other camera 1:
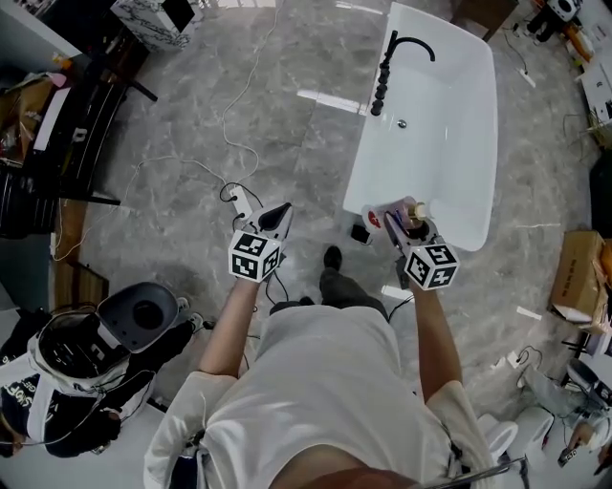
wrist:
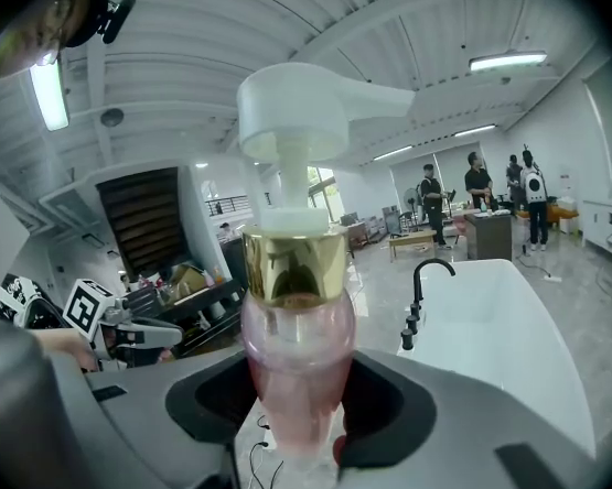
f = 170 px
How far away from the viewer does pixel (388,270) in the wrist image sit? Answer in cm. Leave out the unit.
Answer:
297
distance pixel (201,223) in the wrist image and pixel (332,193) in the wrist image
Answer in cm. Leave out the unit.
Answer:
445
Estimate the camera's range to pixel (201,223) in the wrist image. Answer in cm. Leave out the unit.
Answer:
240
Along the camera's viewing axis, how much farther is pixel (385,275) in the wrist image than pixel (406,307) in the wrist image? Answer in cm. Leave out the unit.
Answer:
108
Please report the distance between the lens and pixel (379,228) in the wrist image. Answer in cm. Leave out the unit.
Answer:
601
